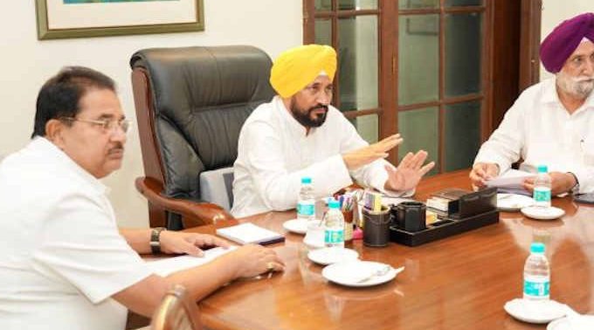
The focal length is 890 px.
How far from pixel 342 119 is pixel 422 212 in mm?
1016

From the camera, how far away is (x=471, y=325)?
180cm

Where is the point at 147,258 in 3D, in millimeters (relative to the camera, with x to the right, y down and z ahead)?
(-390, 244, 2308)

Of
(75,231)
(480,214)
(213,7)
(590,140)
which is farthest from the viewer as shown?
(213,7)

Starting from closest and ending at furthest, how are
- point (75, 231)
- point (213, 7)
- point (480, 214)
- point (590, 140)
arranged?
point (75, 231)
point (480, 214)
point (590, 140)
point (213, 7)

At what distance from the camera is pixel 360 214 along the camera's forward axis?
2.46 m

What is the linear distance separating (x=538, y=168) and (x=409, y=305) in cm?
144

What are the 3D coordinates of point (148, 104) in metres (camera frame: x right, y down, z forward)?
(-0.55, -0.22, 3.27)

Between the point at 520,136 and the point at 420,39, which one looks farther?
the point at 420,39

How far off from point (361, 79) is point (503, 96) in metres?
1.12

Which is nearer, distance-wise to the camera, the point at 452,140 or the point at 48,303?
the point at 48,303

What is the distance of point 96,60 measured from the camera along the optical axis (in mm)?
3655

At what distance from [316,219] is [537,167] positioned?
1271 millimetres

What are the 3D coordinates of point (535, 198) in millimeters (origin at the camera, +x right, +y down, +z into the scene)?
(748, 105, 2774)

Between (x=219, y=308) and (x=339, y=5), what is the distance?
2907 mm

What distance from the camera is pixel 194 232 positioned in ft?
8.28

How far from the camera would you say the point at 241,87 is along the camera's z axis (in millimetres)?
3466

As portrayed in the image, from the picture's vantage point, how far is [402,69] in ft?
16.4

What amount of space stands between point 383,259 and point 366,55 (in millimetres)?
2706

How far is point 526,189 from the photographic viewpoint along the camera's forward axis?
116 inches

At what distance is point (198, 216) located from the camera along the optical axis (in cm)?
297

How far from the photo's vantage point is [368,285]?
203 cm

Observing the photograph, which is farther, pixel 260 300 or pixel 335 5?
pixel 335 5
